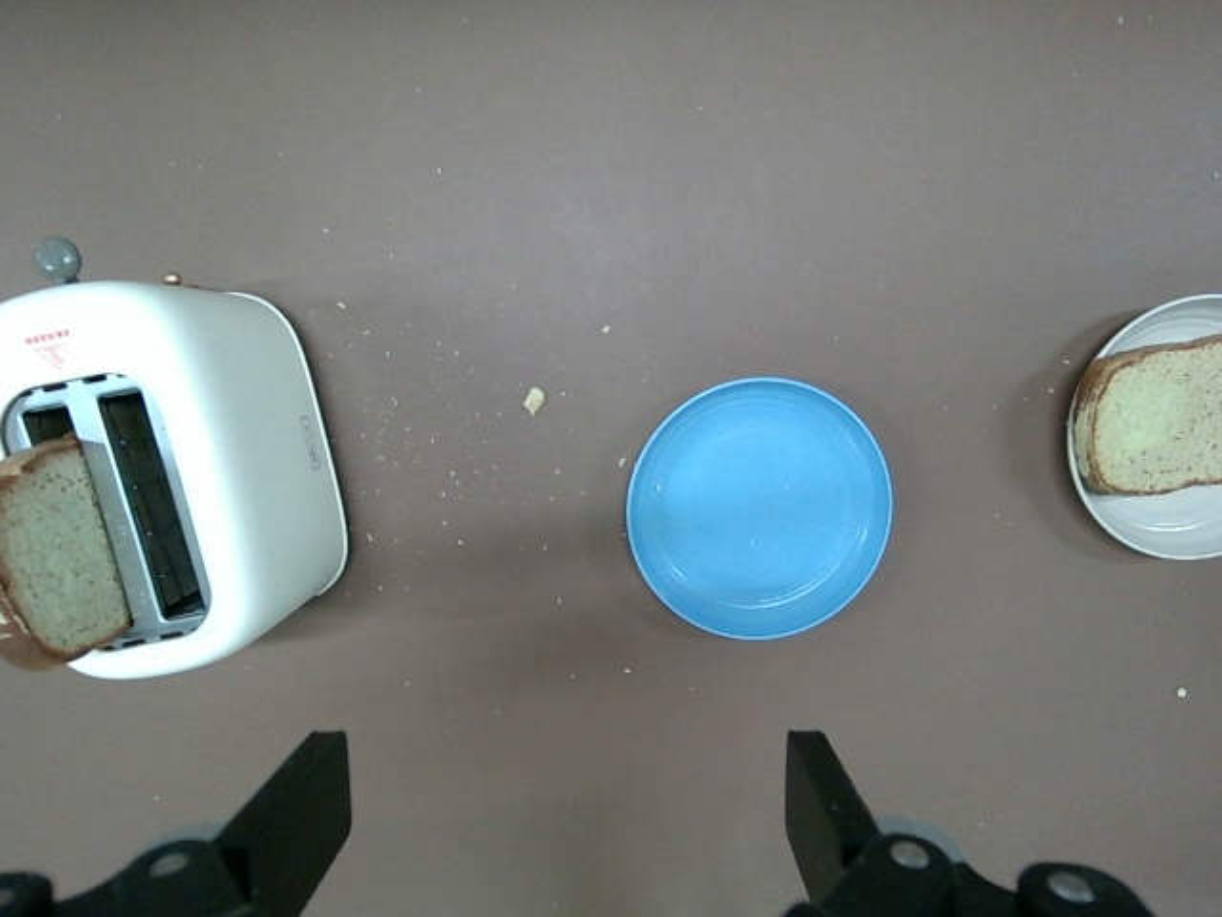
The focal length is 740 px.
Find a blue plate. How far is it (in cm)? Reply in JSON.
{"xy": [760, 482], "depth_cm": 56.3}
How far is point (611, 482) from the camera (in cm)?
56.8
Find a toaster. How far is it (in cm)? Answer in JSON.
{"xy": [180, 383], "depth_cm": 39.3}
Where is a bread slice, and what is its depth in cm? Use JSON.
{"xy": [1148, 415], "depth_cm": 53.3}
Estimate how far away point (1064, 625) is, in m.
0.591
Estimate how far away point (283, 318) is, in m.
0.530
